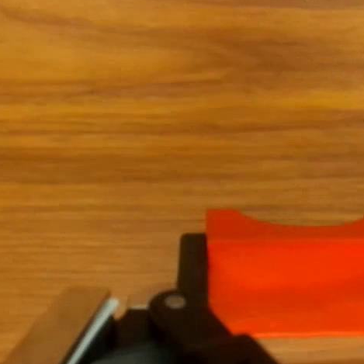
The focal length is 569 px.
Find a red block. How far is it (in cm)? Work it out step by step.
Pixel: (318, 282)
Edge pixels: (320, 226), (321, 336)
Apparent size = sqrt((321 - 320)^2 + (336 - 226)^2) = 110 px
Real size ≈ 3.0 cm
Depth = focal length * real size / apparent size = 569 * 3.0 / 110 = 15.5 cm
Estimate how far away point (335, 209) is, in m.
0.232
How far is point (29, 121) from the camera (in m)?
0.215
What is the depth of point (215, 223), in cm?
16.2
